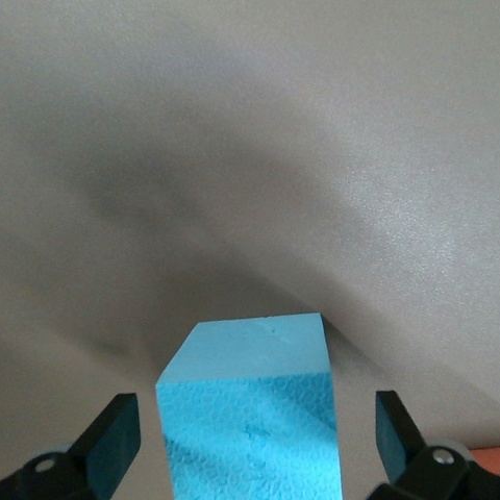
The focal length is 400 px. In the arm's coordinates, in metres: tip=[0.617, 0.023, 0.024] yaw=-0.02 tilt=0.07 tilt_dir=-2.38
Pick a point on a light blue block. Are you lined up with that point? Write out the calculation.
Light blue block: at (246, 388)
Where the gripper would land: (257, 398)
Gap right in the picture: about 0.000 m
Gap up in the picture: about 0.020 m
Picture right, in the arm's axes = (cos(yaw), sin(yaw)) = (cos(-0.02), sin(-0.02)) = (1.000, -0.020)
Picture up, in the arm's axes = (-sin(yaw), cos(yaw)) = (0.020, 1.000)
Move = gap right * picture right + gap up * picture up = 0.000 * (1.000, -0.020) + 0.020 * (0.020, 1.000) = (0.000, 0.020) m
Target = tip + move = (0.617, 0.023) + (0.000, 0.020) = (0.617, 0.043) m
Length of the move = sqrt(0.000^2 + 0.020^2) = 0.02000 m
Lined up (within 0.02 m)? 0.02000 >= 0.02, so no
